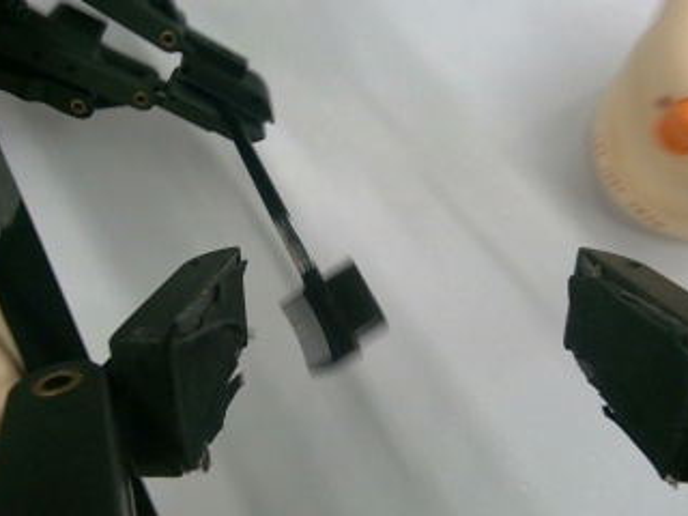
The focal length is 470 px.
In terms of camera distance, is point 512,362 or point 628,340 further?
point 512,362

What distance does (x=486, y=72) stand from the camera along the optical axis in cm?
25.8

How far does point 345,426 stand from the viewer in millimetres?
243

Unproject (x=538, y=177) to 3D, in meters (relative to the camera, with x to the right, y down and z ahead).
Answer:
(0.103, -0.043, 0.242)

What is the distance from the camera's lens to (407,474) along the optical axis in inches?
9.13

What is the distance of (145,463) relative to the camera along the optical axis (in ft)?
0.239

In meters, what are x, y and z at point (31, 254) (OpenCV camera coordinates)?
(-0.250, -0.003, 0.380)

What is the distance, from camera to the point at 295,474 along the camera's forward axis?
9.62 inches

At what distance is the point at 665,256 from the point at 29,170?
37.9 cm

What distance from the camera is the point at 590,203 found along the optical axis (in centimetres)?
23.4

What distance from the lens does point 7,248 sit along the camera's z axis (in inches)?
15.48

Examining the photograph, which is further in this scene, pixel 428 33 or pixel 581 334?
pixel 428 33

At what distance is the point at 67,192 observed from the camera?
30.3 cm

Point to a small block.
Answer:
(336, 314)

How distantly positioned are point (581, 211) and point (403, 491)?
0.168 m

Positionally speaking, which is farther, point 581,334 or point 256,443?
point 256,443

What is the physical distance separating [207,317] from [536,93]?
0.233 meters

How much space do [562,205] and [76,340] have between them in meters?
0.343
